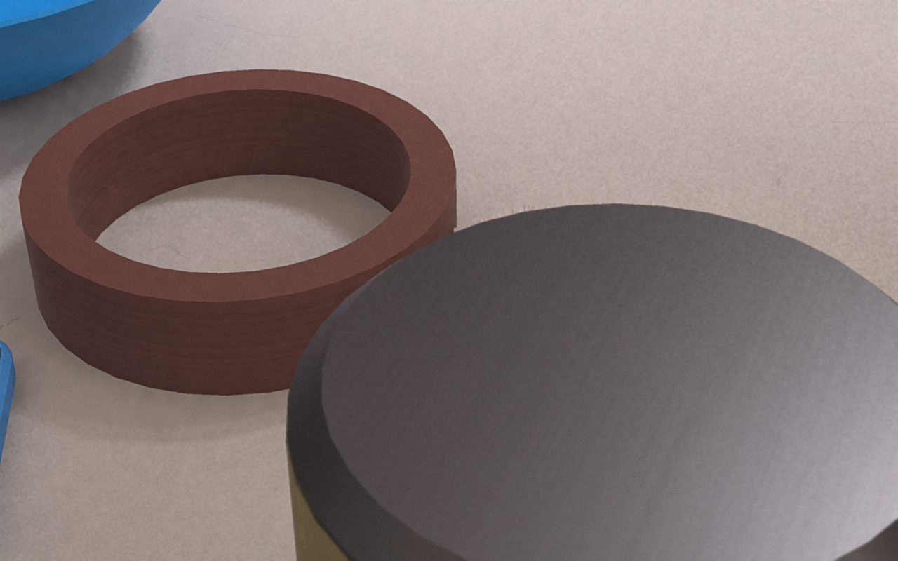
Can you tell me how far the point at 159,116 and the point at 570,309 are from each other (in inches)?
9.16

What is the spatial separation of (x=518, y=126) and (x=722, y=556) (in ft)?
0.945

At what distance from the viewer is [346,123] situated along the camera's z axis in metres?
0.407

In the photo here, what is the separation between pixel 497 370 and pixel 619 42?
0.307 metres

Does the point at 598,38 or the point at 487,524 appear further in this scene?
the point at 598,38

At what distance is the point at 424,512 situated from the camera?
16.6 cm

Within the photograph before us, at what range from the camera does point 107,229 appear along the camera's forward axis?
405 mm

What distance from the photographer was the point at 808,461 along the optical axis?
0.171m

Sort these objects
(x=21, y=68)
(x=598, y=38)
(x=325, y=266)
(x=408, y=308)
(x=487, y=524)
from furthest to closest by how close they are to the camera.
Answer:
1. (x=598, y=38)
2. (x=21, y=68)
3. (x=325, y=266)
4. (x=408, y=308)
5. (x=487, y=524)

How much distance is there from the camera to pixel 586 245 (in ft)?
0.665

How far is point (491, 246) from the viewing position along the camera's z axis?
20.3cm

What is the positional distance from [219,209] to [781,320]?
0.789 feet

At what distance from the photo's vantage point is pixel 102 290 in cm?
34.6

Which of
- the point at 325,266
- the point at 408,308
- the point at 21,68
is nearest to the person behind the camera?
the point at 408,308

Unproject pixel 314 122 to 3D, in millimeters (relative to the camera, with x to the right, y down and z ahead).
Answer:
(-32, -38, 412)

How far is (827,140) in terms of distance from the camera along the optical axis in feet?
1.421

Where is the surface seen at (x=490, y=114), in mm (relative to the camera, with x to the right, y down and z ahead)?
(11, -43, 446)

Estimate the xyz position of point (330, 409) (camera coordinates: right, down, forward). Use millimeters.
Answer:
(-12, 13, 179)

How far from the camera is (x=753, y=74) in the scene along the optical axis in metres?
0.462

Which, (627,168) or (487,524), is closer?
(487,524)

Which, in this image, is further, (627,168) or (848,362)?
(627,168)

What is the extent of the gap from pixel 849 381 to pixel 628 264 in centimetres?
3.1

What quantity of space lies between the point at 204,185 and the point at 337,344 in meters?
0.239
